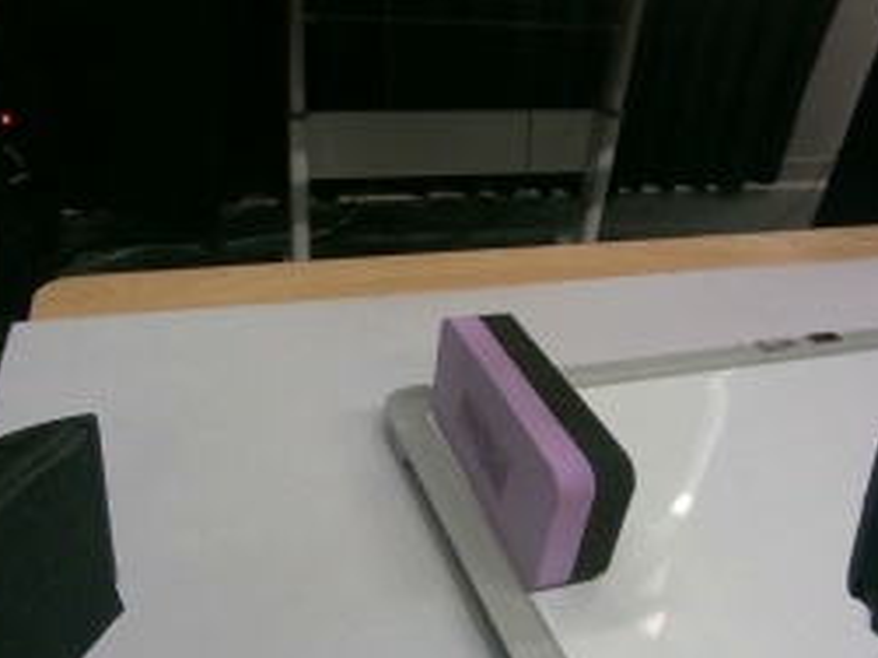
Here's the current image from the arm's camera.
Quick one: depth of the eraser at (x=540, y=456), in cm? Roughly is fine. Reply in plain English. Seen from the camera, the eraser at (x=540, y=456) lies at a depth of 24 centimetres.
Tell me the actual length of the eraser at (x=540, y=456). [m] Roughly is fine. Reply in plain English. Physically, the eraser at (x=540, y=456) is about 0.11 metres in length.
